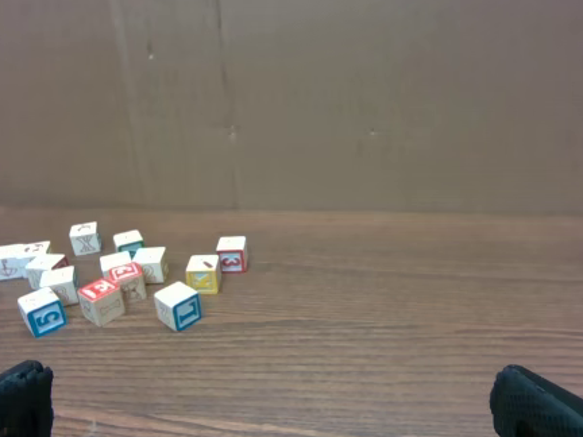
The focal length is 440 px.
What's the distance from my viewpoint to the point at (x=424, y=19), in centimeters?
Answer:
51.4 cm or so.
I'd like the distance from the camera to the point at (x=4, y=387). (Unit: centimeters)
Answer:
7.6 cm from the camera.
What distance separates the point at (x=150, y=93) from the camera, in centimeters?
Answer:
Maybe 59.6 cm.
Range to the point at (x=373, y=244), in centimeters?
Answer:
About 53.6 cm.
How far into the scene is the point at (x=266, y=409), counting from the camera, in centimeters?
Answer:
About 31.4 cm from the camera.
